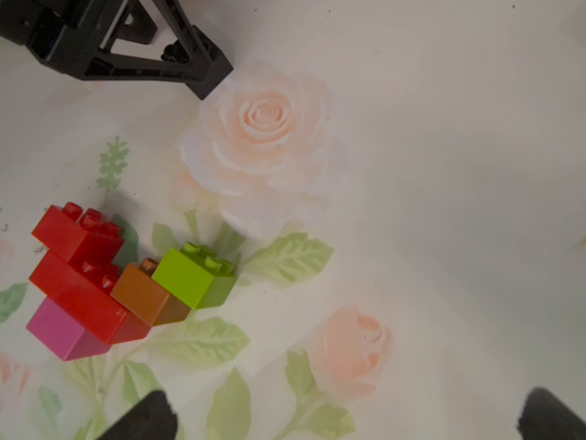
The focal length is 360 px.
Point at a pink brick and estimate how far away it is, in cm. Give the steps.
Pixel: (52, 326)
Opposite edges: (35, 313), (90, 356)
Apparent size = √((90 − 35)² + (356 − 313)²) = 70 px
True size ≈ 3.8 cm
Distance = focal length × true size ÷ apparent size = 360 × 3.8 ÷ 70 = 19.5 cm
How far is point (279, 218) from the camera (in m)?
0.234
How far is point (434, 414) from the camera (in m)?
0.200
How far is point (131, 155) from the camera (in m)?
0.255
